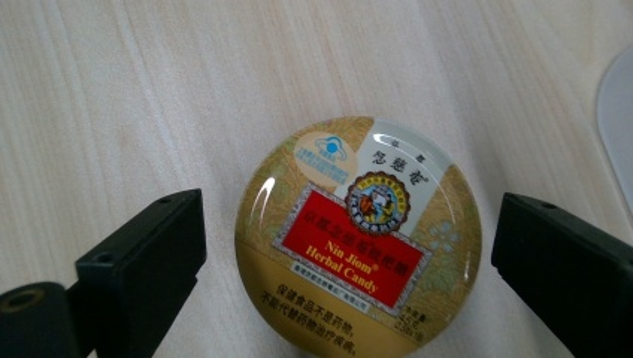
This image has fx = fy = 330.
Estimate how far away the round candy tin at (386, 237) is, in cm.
9.4
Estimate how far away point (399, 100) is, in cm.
11.7
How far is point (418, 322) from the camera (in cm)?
9.0
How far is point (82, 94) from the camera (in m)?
0.121
